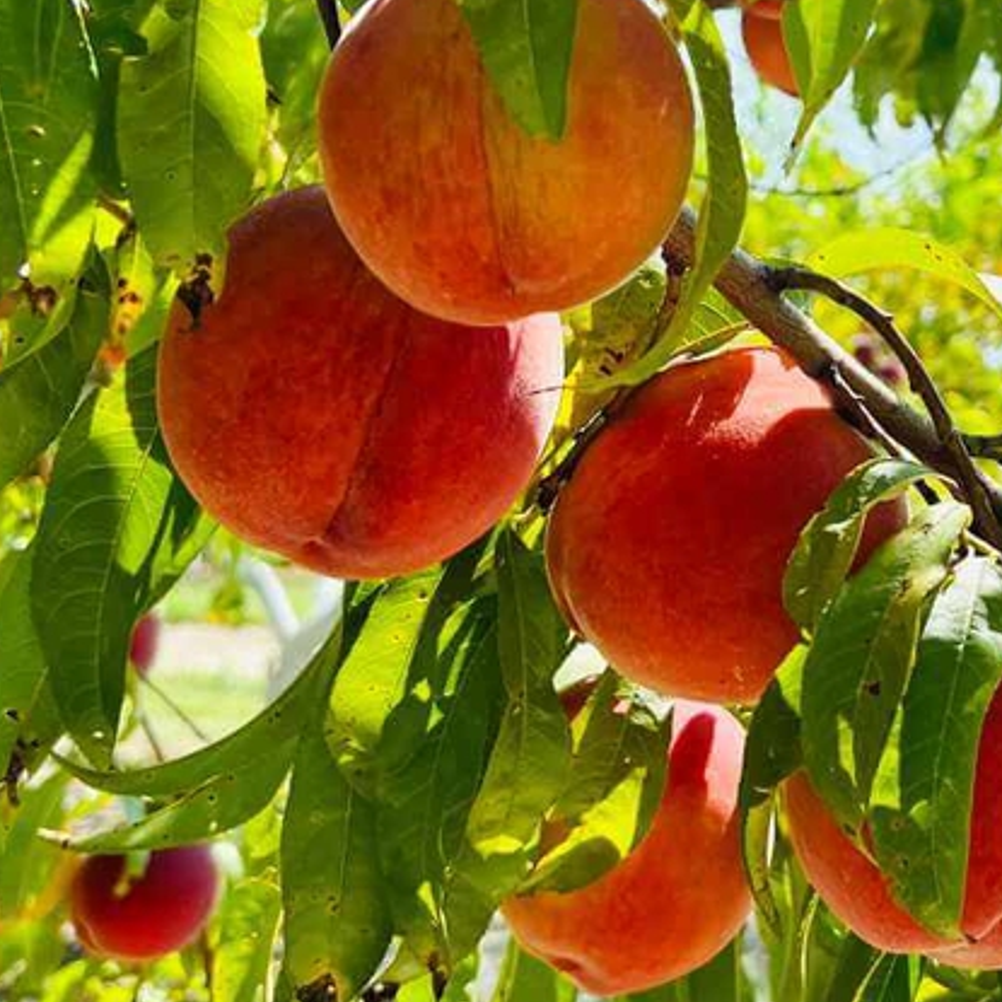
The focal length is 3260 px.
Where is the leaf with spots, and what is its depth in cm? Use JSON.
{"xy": [109, 544], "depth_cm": 63.8}
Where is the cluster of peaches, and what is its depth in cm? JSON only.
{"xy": [416, 300], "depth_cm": 55.6}
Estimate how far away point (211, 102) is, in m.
0.60
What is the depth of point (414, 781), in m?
0.61
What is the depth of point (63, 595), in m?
0.63
